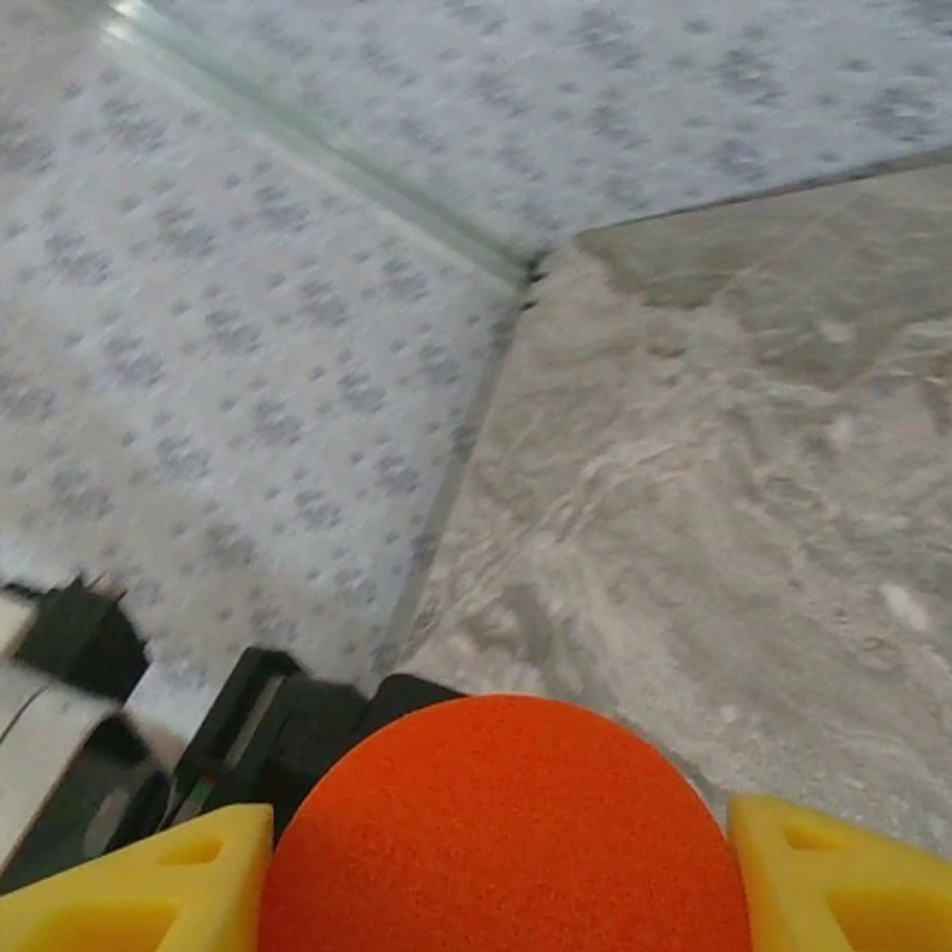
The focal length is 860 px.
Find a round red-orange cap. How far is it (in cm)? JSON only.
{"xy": [502, 876], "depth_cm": 8.0}
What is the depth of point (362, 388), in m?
0.806
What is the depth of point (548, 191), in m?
0.715
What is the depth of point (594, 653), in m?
0.582
